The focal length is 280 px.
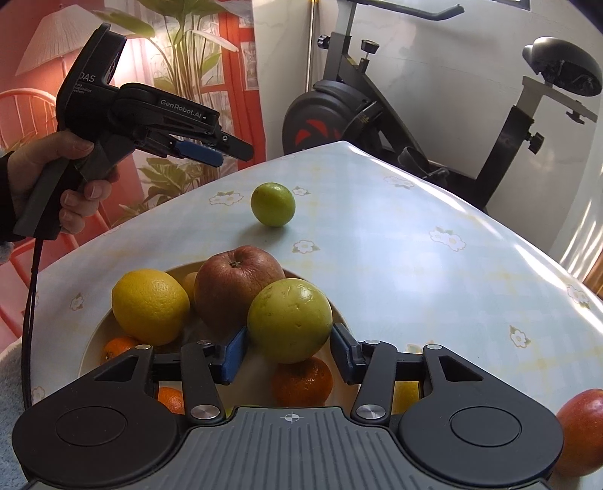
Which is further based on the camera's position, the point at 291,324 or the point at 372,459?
the point at 291,324

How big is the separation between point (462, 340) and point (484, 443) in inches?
7.19

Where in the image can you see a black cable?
(30, 317)

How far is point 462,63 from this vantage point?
61.5cm

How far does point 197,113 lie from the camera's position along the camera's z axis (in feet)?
0.604

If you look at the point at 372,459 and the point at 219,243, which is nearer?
the point at 372,459

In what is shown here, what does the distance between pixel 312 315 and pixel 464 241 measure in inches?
9.75

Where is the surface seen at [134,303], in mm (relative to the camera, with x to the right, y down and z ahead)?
(-105, 27, 168)

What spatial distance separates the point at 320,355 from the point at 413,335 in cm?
8.0

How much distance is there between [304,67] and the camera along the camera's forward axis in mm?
1027

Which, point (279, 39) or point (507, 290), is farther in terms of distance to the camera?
point (279, 39)

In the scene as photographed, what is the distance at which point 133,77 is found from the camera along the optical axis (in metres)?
0.451

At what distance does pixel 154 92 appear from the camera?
15.9 centimetres

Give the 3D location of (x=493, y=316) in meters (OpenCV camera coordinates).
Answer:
(0.183, 0.047, 0.202)

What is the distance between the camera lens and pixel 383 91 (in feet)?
3.021

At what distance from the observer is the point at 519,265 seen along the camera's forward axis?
245 millimetres

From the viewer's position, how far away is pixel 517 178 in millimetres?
685

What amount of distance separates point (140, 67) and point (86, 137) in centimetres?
46.9
